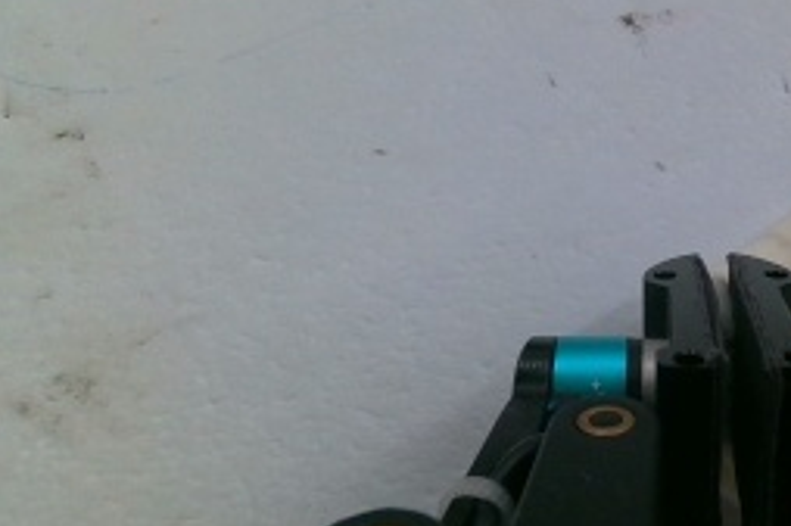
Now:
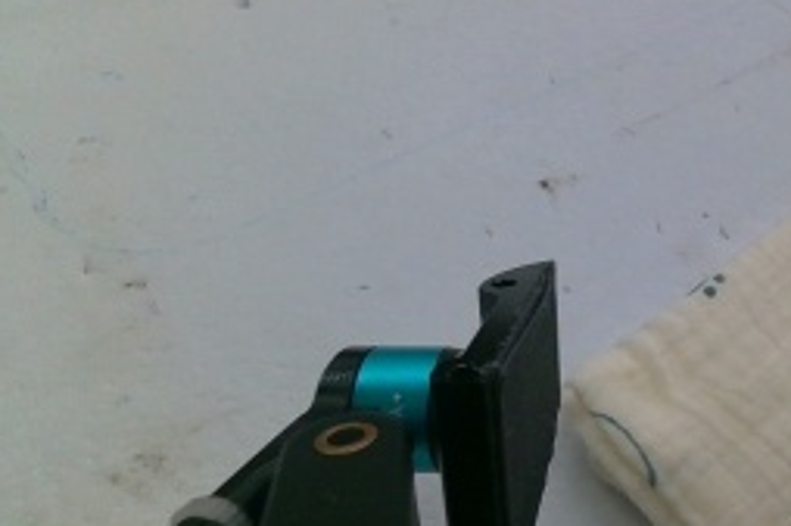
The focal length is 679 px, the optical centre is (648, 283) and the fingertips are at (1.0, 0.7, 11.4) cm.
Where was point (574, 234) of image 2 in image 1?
[670, 91]
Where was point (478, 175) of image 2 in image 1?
[538, 6]
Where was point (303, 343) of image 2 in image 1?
[294, 227]
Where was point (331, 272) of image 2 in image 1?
[336, 130]
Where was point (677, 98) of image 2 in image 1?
out of view
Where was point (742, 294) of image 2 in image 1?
out of view
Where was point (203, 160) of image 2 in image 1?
out of view
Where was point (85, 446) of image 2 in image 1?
out of view
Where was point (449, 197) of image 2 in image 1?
[500, 34]
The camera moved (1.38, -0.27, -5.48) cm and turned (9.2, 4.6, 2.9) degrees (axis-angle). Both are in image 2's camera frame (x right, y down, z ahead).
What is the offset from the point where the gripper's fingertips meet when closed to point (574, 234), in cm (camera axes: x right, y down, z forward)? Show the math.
Same point in image 1: (670, 91)
Lens distortion: small
With the camera's turn undone = (670, 91) rotated by (-9.2, -4.6, -2.9) degrees = (609, 205)
Shift in x = 609 − 574 = 35 px
Pixels from centre = 609 − 648 = -39 px
Depth = (focal length × move right − pixels from centre × move ahead) / shift = (679 × 1.38 − (-39) × (-5.48)) / 35 = (937.02 − 213.72) / 35 = 723.3 / 35 = 20.7 cm
Right of the camera = (x − centre x) × depth / focal length = (574 − 648) × 20.7 / 679 = -2.3 cm
Down from the camera = (y − centre y) × depth / focal length = (234 − 283) × 20.7 / 679 = -1.5 cm
Offset = (right, down, depth) − fingertips = (-2.3, -1.5, 20.7) − (1.0, 0.7, 11.4) = (-3.3, -2.2, 9.3) cm
Between the fingers? no
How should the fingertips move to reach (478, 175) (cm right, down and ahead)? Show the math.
Same point in image 1: (538, 6)
Lens distortion: small
With the camera's turn undone = (538, 6) rotated by (-9.2, -4.6, -2.9) degrees = (477, 130)
Shift in y = 130 − 175 = -45 px
Pixels from centre = 130 − 283 = -153 px
Depth = (focal length × move down − pixels from centre × move ahead) / shift = (679 × (-0.27) − (-153) × (-5.48)) / (-45) = (-183.33 − 838.44) / (-45) = -1021.77 / (-45) = 22.7 cm
Right of the camera = (x − centre x) × depth / focal length = (478 − 648) × 22.7 / 679 = -5.7 cm
Down from the camera = (y − centre y) × depth / focal length = (175 − 283) × 22.7 / 679 = -3.6 cm
Offset = (right, down, depth) − fingertips = (-5.7, -3.6, 22.7) − (1.0, 0.7, 11.4) = (-6.7, -4.3, 11.3) cm
Between the fingers? no
